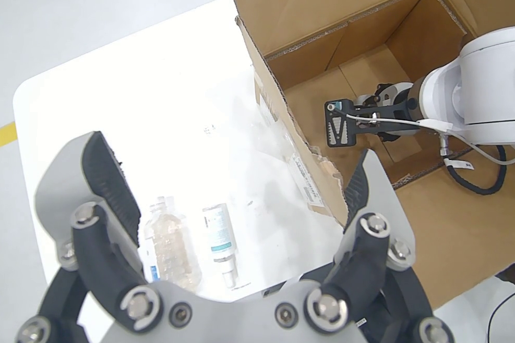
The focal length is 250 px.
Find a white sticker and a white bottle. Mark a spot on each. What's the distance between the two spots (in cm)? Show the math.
White sticker: pixel (460, 164), depth ≈ 28.6 cm
White bottle: pixel (216, 216), depth ≈ 43.8 cm
Difference across the image ≈ 32.0 cm
Depth difference = 43.8 - 28.6 = 15.2 cm
Straight-line distance = sqrt(difference across the image^2 + depth difference^2) = sqrt(32.0^2 + 15.2^2) = 35.4 cm
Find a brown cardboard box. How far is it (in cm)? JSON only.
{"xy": [342, 8], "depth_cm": 34.4}
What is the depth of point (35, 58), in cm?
117.4
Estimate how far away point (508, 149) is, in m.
0.28
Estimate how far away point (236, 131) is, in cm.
50.4
